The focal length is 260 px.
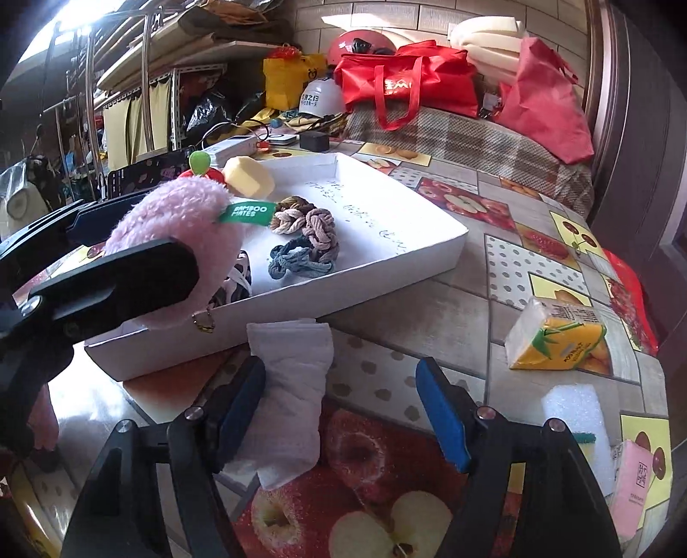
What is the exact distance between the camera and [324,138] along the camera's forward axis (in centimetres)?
50.7

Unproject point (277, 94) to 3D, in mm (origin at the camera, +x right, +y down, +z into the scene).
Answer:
(-234, -726, 760)

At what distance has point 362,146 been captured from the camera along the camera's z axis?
551mm

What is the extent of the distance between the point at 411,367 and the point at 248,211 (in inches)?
5.23

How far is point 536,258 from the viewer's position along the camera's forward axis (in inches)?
10.37

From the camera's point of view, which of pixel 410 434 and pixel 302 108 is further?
pixel 302 108

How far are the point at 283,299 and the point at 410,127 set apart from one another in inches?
26.85

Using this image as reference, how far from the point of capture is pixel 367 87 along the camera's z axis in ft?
1.840

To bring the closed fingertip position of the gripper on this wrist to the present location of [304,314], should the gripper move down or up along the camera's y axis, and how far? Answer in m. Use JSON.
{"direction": "up", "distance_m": 0.021}

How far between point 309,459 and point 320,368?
0.046 meters

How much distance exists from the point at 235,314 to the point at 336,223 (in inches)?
6.58

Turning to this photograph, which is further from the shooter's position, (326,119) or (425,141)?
(326,119)

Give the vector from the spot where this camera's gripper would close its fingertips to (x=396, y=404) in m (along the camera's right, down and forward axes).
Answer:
(0.031, 0.028, 0.010)

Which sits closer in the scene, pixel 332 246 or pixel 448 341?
pixel 448 341

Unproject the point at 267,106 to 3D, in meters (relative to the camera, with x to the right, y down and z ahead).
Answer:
(-0.284, -0.717, 0.818)

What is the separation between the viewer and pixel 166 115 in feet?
2.449

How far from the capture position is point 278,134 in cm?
57.2

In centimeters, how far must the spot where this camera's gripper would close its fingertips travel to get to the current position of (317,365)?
1.3

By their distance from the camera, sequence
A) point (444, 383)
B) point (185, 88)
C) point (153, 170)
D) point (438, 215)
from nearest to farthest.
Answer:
point (444, 383) → point (438, 215) → point (153, 170) → point (185, 88)

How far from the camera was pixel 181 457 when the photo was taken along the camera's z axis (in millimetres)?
52

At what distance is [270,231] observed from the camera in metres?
0.254

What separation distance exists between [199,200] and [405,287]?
0.176 m

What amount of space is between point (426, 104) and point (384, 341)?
68.0 cm

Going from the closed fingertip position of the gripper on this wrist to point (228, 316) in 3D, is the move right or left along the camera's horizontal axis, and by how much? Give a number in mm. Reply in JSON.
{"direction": "left", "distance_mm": 64}

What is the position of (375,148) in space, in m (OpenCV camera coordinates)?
(0.080, -0.328, 0.542)

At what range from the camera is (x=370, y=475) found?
10.8 centimetres

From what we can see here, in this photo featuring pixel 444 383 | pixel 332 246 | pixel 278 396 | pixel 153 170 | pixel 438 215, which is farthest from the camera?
pixel 153 170
